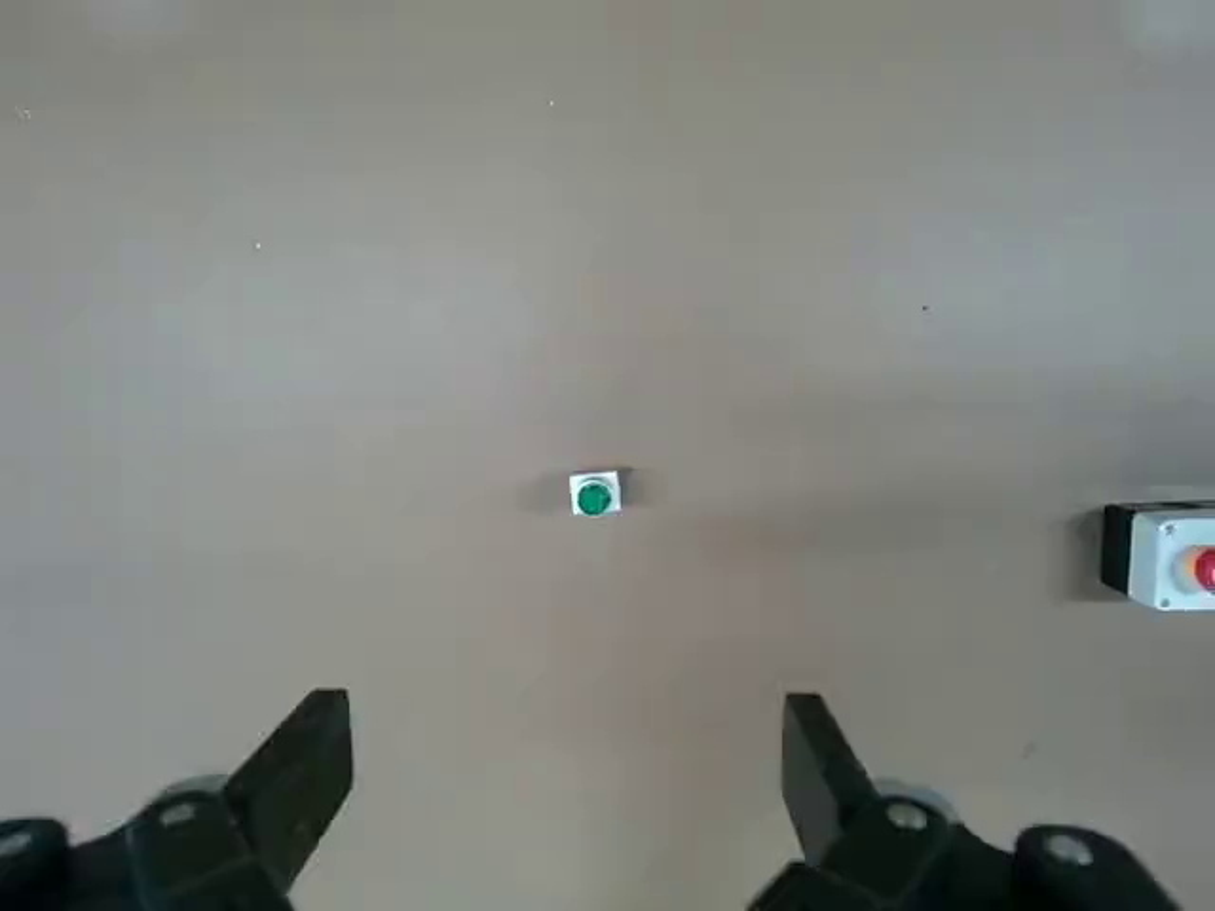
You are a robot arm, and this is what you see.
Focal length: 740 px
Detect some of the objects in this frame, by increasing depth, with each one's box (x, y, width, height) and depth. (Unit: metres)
- white cube green button: [570, 471, 53, 47], 0.536 m
- emergency stop button box: [1101, 501, 114, 110], 0.560 m

